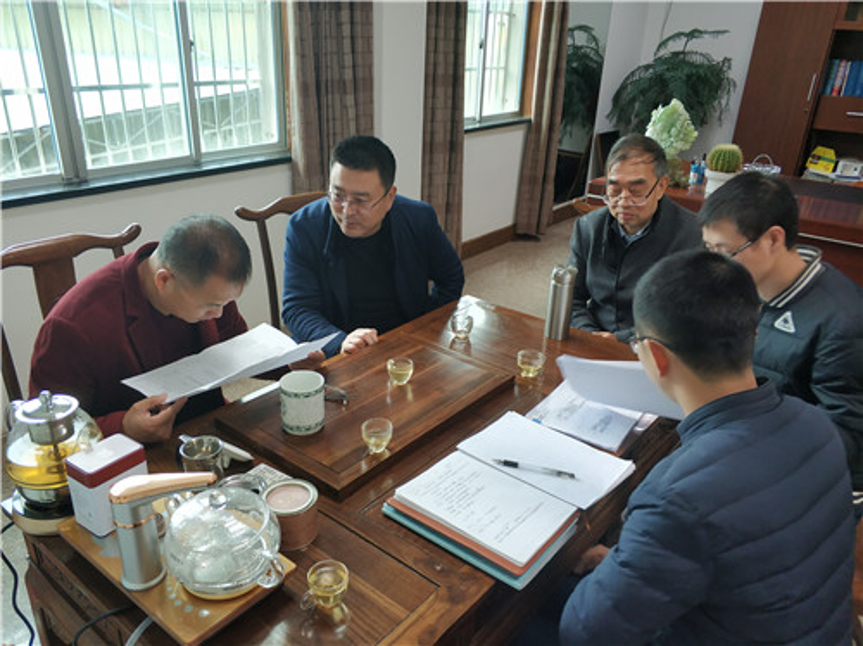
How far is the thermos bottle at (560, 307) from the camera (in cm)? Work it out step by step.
Edge pixels: (564, 264), (555, 341)
Real size ≈ 21.5 cm
Size in the image = √((564 − 555)² + (341 − 264)²) = 78 px
Focal length ≈ 670 px
Distance from the camera = focal length × real size / size in the image = 670 × 21.5 / 78 = 184.7 cm
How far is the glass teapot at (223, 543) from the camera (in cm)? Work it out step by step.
Edge pixels: (163, 541), (280, 541)
Real size ≈ 16.5 cm
Size in the image = 280 − 163 = 117 px
Distance from the camera = focal length × real size / size in the image = 670 × 16.5 / 117 = 94.5 cm
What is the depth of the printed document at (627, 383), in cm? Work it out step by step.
Edge pixels: (556, 359), (683, 417)
Real size ≈ 30.9 cm
Size in the image = √((683 − 556)² + (417 − 359)²) = 140 px
Distance from the camera = focal length × real size / size in the image = 670 × 30.9 / 140 = 147.9 cm
